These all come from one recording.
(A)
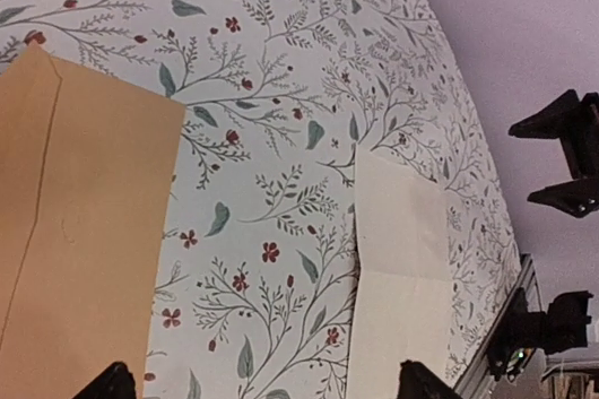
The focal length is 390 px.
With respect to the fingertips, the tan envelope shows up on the left side of the frame.
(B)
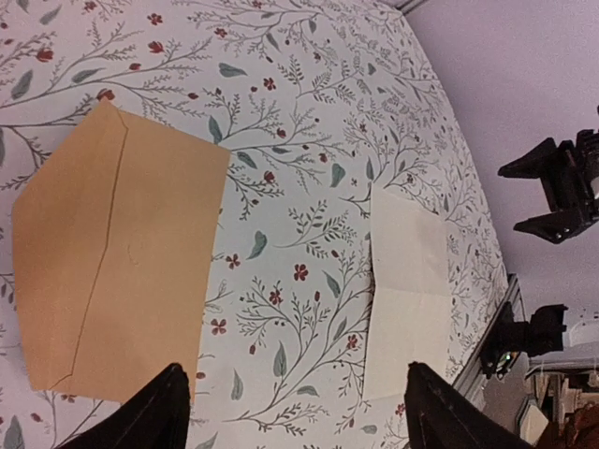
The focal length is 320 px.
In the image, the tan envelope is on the left.
